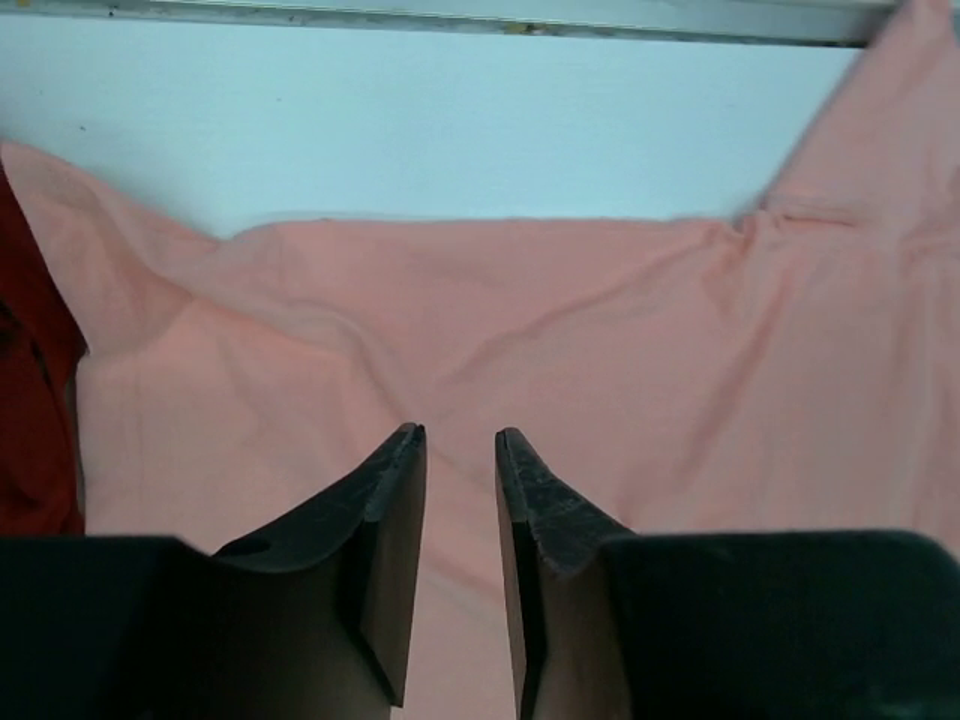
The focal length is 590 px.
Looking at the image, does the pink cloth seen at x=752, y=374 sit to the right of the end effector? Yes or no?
Yes

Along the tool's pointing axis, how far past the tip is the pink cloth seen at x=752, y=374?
0.142 meters

